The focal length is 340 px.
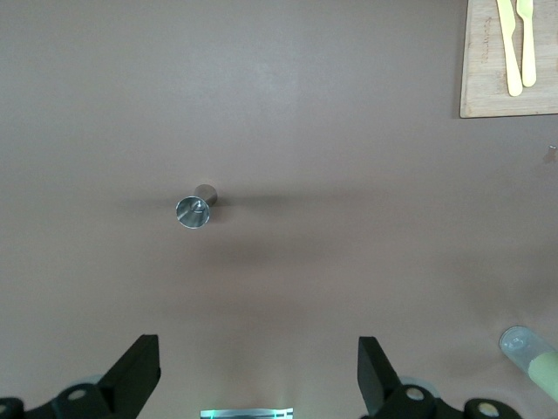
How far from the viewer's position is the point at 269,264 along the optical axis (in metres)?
0.637

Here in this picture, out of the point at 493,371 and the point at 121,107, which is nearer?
the point at 121,107

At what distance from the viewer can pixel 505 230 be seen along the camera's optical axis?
644 mm

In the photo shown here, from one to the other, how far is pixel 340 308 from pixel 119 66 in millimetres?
581

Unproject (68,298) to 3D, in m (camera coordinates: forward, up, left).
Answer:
(0.631, -0.160, 0.402)

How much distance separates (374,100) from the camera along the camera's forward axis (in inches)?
22.33

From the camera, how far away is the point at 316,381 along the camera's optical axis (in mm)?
714

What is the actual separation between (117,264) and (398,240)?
52.6 cm

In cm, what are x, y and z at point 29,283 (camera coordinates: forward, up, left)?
(61.8, -12.9, 46.7)

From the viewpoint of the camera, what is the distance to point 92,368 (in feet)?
2.211

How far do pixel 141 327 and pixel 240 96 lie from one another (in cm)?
47.4

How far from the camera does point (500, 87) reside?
55.3 cm

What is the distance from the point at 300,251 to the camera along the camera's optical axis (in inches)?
24.92

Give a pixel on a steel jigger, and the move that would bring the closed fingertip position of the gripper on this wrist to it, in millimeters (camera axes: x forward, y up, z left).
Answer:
(194,209), offset (337, 67, 119)

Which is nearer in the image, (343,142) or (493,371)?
(343,142)

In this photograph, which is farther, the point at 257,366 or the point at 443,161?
the point at 257,366

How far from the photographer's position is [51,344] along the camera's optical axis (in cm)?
65.4

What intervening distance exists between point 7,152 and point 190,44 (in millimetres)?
354
